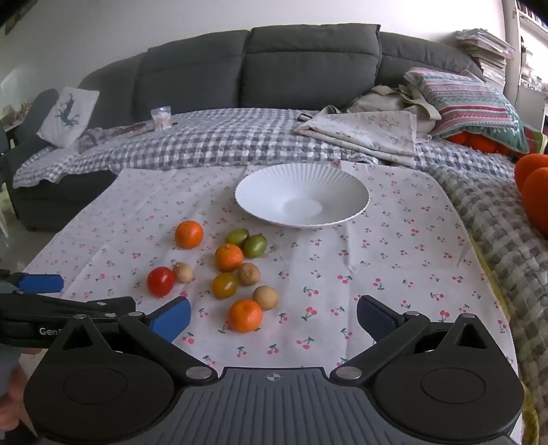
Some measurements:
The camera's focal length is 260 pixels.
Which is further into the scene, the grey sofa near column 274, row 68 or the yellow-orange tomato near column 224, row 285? The grey sofa
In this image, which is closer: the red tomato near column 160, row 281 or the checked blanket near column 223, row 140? The red tomato
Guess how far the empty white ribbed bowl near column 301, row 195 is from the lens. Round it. ~45 centimeters
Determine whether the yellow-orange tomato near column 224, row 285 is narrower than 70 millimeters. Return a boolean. True
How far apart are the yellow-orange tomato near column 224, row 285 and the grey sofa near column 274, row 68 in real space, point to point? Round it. ~99 centimeters
